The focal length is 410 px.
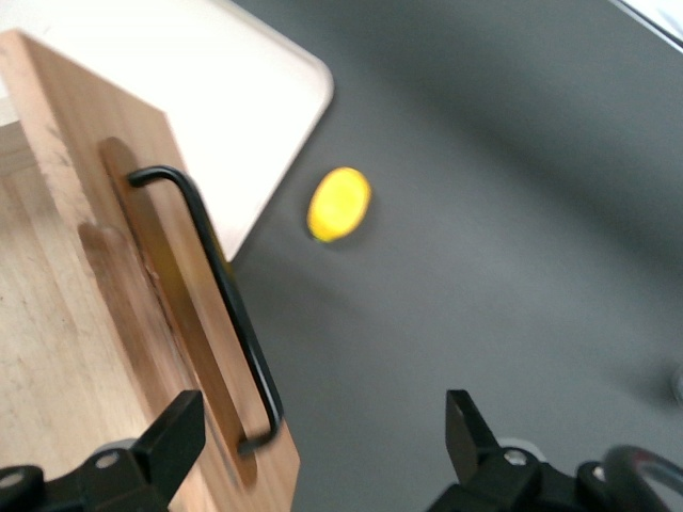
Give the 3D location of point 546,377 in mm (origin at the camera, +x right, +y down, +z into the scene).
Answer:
(245, 148, 499)

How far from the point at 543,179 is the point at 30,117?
0.466m

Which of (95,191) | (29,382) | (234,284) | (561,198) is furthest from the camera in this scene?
(561,198)

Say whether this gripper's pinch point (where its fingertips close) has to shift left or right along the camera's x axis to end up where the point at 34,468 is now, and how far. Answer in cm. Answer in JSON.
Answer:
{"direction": "left", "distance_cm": 6.4}

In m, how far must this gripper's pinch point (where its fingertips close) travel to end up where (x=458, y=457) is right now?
0.055

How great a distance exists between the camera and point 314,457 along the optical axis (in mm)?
521

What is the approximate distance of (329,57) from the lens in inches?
17.90

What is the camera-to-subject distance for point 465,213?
475 millimetres

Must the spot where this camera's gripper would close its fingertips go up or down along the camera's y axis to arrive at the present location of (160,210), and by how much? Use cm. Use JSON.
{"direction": "up", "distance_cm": 7.9}

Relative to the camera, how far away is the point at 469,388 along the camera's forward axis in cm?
50.4

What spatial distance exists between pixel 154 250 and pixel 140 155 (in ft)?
0.209

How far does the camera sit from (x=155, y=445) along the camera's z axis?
107 mm

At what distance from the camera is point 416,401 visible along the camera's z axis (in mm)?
507

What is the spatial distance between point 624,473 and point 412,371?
1.398 ft

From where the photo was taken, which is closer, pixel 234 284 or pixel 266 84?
pixel 234 284

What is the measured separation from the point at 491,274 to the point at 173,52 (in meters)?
0.442

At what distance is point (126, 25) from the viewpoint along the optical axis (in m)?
0.452

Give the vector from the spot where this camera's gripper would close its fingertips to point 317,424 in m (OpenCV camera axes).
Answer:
(-0.027, 0.157, 0.359)

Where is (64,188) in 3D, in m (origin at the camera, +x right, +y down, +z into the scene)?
(-0.123, -0.030, 0.177)

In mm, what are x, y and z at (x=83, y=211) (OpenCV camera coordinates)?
(-115, -20, 178)

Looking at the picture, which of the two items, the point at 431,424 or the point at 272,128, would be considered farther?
the point at 431,424

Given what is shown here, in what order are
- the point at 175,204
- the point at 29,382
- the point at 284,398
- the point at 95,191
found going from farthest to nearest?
the point at 284,398 > the point at 29,382 > the point at 175,204 > the point at 95,191

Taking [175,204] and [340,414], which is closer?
[175,204]

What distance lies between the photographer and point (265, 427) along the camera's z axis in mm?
259

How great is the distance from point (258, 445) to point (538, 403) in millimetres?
404

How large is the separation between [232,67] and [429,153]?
24.1 centimetres

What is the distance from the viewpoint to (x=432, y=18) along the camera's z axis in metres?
0.447
